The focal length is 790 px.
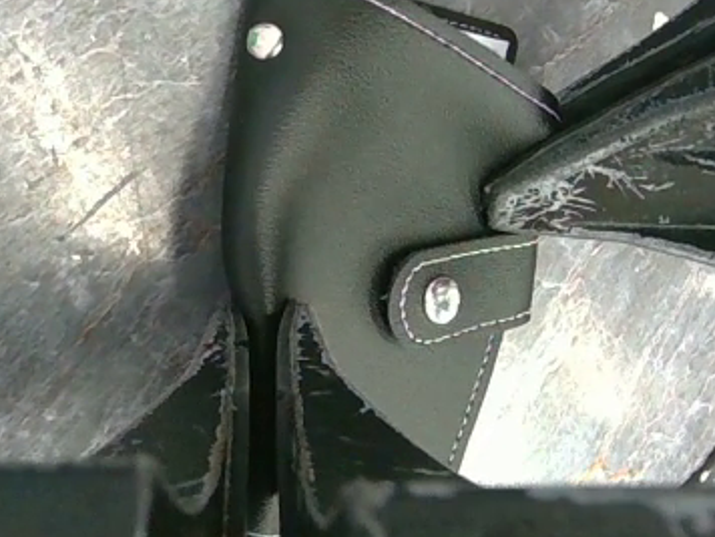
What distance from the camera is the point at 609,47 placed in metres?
0.212

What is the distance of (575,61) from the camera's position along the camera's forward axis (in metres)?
0.205

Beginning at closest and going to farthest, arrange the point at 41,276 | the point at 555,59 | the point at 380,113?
1. the point at 41,276
2. the point at 380,113
3. the point at 555,59

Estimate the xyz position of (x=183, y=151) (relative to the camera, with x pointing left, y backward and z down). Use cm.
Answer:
(3.2, -14.1, -2.1)

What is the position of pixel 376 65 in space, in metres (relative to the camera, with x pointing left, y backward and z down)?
(-0.003, -0.147, -0.038)

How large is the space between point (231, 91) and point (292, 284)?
0.038 meters

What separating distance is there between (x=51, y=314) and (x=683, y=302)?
20.1 cm

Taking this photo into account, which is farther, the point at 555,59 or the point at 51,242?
the point at 555,59

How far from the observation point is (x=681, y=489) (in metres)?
0.035

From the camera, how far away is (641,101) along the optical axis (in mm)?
152

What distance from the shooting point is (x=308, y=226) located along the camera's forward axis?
147mm

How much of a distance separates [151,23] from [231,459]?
85mm

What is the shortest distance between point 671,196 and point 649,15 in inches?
3.20

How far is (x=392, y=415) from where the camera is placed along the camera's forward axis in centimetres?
16.8

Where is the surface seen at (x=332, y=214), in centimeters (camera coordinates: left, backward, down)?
(0.5, -14.9, -1.0)

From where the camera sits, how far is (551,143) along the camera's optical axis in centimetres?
16.2

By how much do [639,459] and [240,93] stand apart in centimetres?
18.6

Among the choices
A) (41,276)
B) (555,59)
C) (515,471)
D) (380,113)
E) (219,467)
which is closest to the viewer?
(219,467)

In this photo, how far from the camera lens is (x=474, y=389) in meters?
0.181

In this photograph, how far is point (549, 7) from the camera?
19.5cm

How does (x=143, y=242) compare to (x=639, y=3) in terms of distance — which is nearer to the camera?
(x=143, y=242)

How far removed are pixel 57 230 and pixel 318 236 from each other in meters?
0.047

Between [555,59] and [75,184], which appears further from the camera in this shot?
[555,59]
